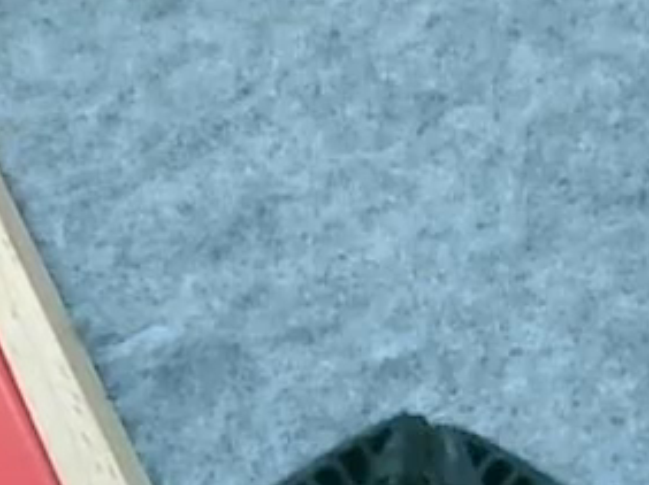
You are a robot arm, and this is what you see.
depth to pixel (226, 235):
18.9 centimeters
estimated depth of pixel (350, 79):
19.1 centimeters
lens-to-pixel (12, 387) distance:
18.2 centimeters
d(pixel (3, 74), pixel (350, 79)):
7.5 centimeters
